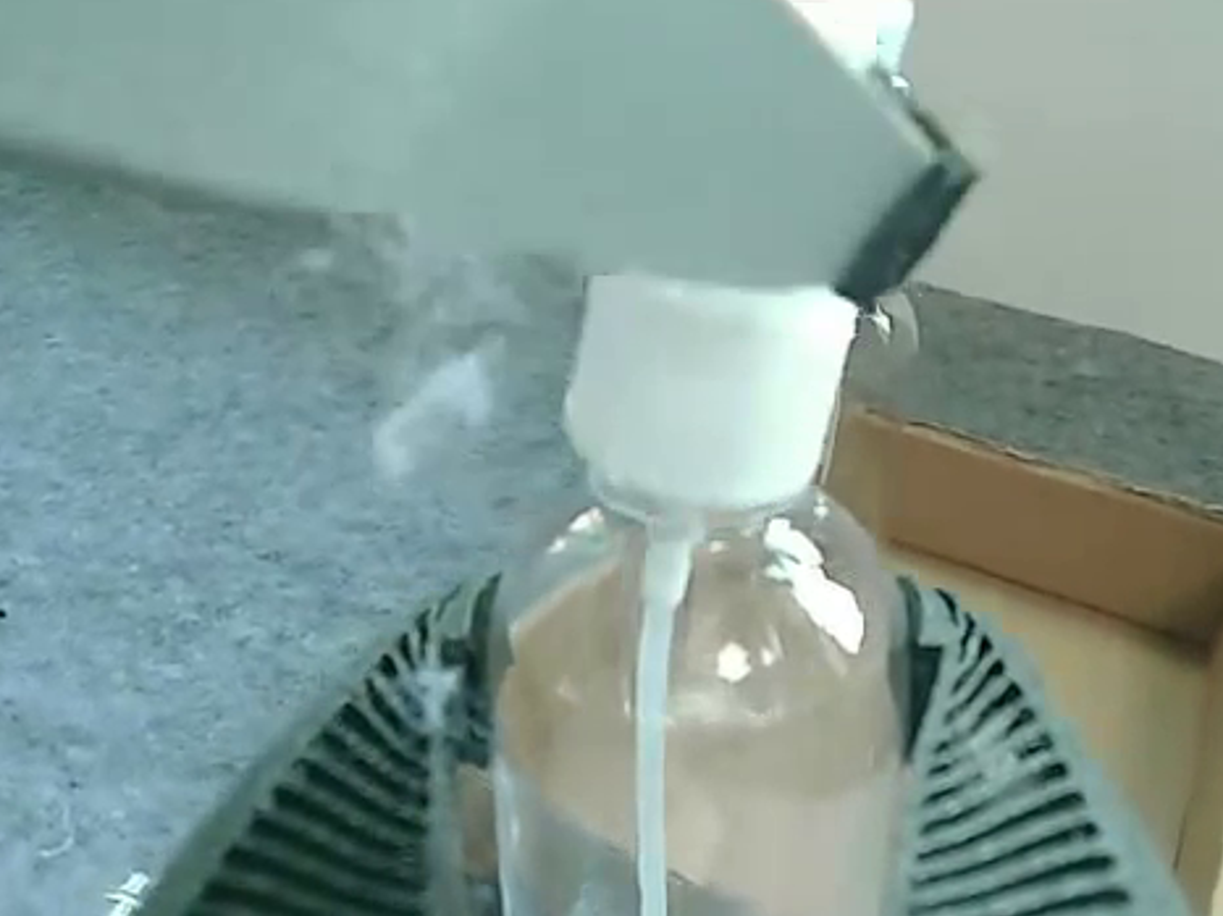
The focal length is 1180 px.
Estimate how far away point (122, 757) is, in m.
0.268
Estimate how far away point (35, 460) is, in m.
0.356
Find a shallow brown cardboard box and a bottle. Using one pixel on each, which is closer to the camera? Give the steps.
Shallow brown cardboard box: at (1142, 597), depth ≈ 31.4 cm
Bottle: at (699, 649), depth ≈ 9.7 cm
Compare the depths: 9.7 < 31.4
Closer: bottle
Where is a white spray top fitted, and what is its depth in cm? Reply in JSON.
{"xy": [699, 405], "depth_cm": 8.9}
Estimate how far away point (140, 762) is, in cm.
26.6
